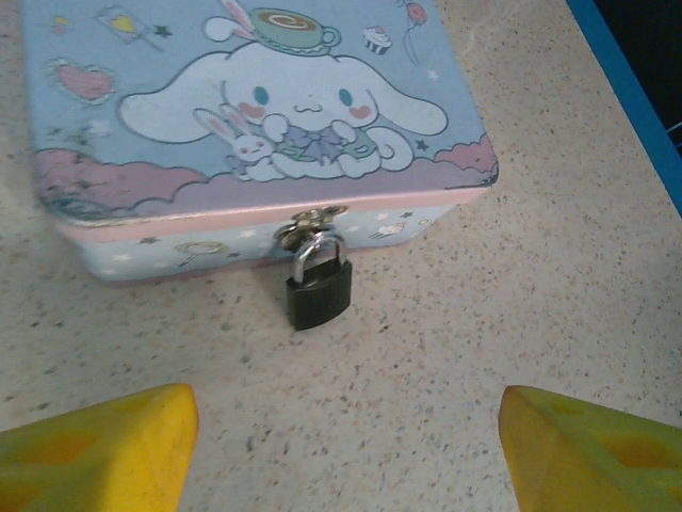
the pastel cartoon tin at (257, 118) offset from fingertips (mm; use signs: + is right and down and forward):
-33, -49, 88
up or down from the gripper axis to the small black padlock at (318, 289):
down
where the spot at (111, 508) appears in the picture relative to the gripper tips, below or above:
below
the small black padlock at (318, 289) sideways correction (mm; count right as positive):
-13
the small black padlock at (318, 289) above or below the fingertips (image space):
above
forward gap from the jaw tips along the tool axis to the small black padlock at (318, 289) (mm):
91
